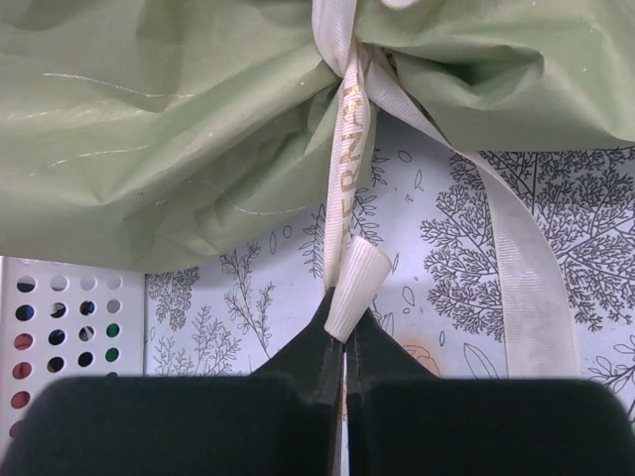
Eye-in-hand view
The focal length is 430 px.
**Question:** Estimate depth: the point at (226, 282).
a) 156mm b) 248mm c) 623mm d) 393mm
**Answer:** b) 248mm

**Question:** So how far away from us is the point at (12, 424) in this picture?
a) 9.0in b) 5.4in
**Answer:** a) 9.0in

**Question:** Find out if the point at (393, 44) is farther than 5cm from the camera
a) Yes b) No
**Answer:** a) Yes

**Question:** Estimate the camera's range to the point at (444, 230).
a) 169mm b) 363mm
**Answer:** a) 169mm

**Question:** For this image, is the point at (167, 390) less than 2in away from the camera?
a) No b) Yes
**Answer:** b) Yes

